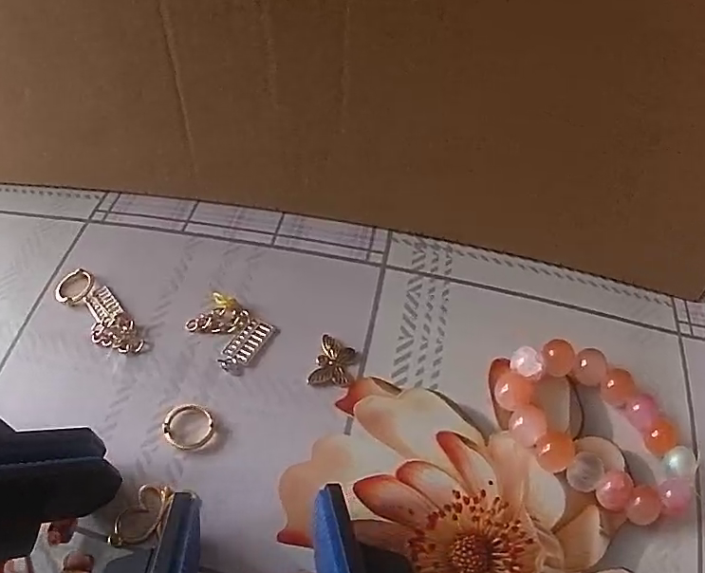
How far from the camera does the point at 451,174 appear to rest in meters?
0.161

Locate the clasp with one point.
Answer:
(141,508)

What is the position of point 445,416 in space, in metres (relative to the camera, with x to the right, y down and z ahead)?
(0.024, 0.032, 0.143)

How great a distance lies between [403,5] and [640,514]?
13.1 cm

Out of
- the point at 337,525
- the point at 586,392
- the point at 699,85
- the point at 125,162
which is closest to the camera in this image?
the point at 337,525

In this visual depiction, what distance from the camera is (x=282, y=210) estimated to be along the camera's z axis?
18.6cm

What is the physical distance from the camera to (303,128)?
15.8 cm

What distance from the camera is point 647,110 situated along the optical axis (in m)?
0.130

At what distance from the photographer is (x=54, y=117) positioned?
0.542ft

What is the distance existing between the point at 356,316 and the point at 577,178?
7.4 centimetres

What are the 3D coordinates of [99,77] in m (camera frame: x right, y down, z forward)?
(-0.070, -0.063, 0.151)

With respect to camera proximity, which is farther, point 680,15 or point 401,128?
point 401,128

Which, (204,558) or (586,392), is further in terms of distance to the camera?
(586,392)

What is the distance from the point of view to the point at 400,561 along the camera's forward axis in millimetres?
92

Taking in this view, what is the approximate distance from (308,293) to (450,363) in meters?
0.044

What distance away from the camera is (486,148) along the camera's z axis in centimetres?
15.2

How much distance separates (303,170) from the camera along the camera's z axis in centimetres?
17.1

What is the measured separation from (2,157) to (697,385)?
24.6 cm

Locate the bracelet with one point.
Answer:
(604, 430)
